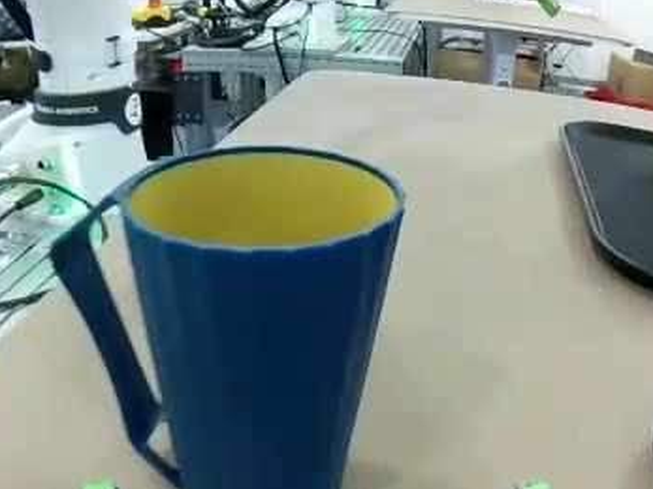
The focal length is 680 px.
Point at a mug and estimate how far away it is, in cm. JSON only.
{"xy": [258, 341], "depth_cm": 17.0}
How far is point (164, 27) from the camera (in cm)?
178.9
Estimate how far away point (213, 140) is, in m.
1.915
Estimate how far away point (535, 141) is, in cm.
62.4
